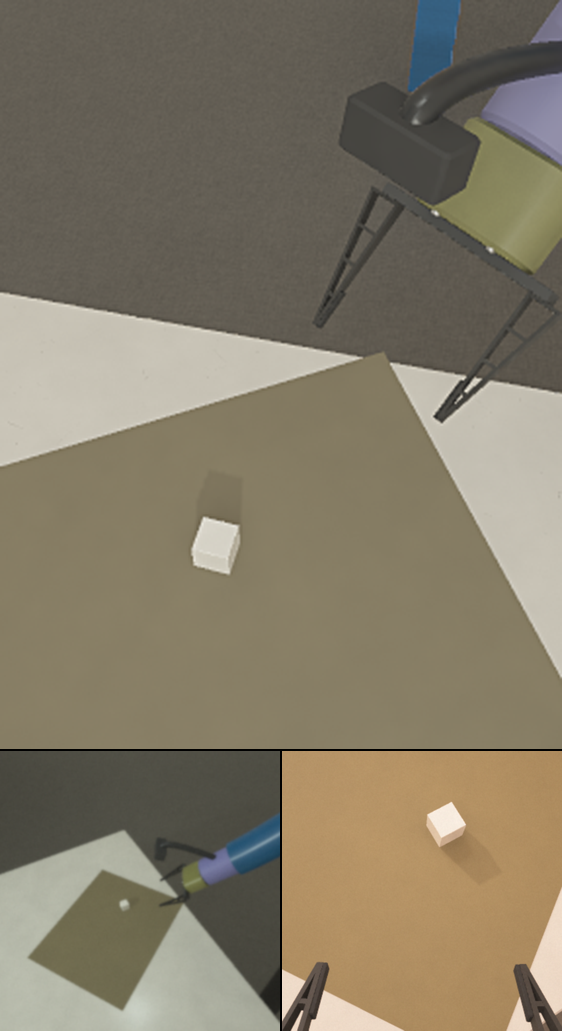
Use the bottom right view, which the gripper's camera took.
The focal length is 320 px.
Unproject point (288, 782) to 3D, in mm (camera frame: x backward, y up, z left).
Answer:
(-251, 86, 106)

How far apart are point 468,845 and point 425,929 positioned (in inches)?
2.83

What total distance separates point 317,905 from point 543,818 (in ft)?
0.61

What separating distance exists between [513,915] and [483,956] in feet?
0.12

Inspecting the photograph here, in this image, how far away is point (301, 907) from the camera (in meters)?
0.23

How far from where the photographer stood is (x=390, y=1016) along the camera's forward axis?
0.22m

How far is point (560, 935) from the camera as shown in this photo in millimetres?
232

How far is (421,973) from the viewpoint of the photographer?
0.735ft

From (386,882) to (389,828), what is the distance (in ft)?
0.14

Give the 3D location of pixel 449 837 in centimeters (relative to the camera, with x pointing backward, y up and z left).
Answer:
(-23.3, 3.9, -2.1)

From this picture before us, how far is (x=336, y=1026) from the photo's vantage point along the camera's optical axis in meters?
0.22

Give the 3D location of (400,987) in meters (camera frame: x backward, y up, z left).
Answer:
(-0.222, -0.068, 0.015)

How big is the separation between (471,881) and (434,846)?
0.128 ft

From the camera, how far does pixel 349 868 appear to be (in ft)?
0.78

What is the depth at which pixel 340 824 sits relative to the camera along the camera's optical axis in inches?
9.64

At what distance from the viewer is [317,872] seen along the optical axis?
237 millimetres

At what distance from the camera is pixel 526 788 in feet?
0.83
